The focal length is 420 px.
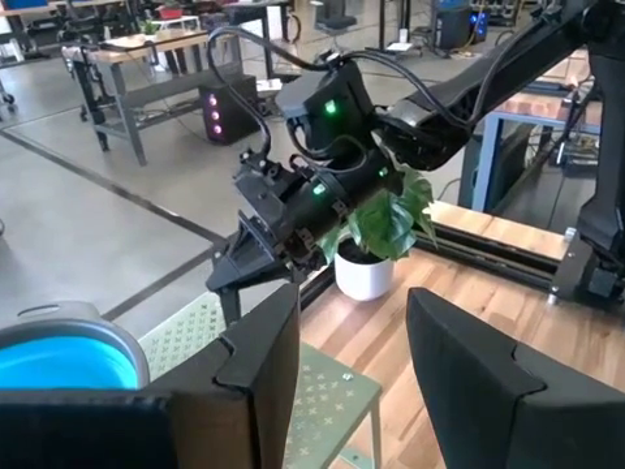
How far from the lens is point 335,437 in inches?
13.09

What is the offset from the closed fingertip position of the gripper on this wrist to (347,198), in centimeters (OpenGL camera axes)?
(2.1, 5.3, -27.8)

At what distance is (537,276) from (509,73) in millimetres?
425

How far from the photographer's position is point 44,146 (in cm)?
437.3

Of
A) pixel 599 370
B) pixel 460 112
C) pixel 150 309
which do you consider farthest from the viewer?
pixel 150 309

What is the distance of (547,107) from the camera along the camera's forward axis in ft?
5.052

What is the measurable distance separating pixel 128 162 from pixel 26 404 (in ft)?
14.070

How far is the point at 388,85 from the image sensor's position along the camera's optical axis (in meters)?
5.173

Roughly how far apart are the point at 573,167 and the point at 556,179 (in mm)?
204

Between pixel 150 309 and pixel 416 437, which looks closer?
pixel 416 437

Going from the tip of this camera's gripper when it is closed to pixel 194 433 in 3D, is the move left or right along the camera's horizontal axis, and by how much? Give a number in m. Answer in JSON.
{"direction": "left", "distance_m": 0.022}

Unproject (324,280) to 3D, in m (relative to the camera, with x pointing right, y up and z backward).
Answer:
(0.021, -0.080, -0.727)

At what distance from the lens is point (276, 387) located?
74mm

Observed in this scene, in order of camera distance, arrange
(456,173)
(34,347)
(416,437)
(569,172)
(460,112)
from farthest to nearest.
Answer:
(456,173), (569,172), (416,437), (460,112), (34,347)

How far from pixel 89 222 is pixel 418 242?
2820 mm

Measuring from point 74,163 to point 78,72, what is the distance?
82.9 cm

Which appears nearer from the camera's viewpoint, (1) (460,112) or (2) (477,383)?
(2) (477,383)

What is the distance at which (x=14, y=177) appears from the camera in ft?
12.171

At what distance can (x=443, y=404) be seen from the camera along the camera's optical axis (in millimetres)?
82

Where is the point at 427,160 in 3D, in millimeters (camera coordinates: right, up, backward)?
(109, 70, -399)

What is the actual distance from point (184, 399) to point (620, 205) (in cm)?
63.8

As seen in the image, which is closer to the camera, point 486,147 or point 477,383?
point 477,383

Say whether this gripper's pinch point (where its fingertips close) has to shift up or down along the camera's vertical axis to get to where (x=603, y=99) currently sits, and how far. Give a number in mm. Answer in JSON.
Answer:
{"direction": "up", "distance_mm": 172}

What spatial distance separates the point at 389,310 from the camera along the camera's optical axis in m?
0.672

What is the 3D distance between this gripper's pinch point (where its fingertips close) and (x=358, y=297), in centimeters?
58.5

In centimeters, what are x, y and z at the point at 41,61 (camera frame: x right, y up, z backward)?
(-380.8, 241.9, -589.0)

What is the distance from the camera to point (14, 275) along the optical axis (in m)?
2.468
